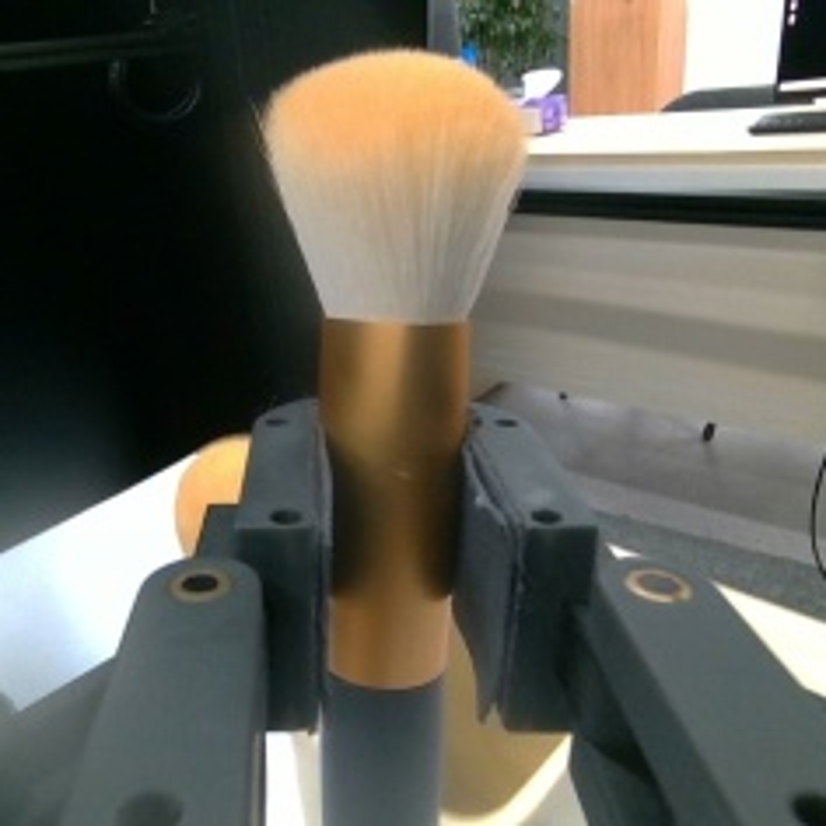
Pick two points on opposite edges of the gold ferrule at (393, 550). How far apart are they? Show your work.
Real size ≈ 4.2 cm
Endpoints: (393, 323), (393, 687)
Size in the image = 687 - 323 = 364 px
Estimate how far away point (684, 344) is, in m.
1.382
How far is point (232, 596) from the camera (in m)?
0.065
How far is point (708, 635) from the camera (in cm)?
6.1
